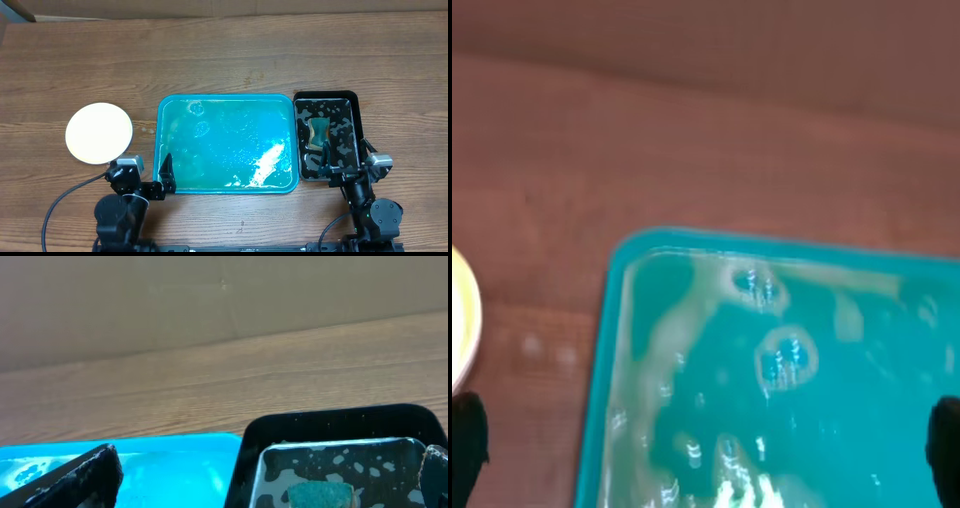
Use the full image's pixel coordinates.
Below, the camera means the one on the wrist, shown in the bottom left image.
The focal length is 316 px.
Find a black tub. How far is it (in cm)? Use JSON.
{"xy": [350, 422], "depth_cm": 32.8}
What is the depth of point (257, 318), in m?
0.631
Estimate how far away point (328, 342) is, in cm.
56.4
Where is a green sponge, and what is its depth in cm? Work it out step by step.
Position in the image: (322, 501)
Opposite edges: (288, 501), (354, 501)
Apparent size = 354 - 288 = 66 px
True size ~ 5.2 cm
Depth = focal length * true size / apparent size = 316 * 5.2 / 66 = 24.9 cm
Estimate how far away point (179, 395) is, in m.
0.504
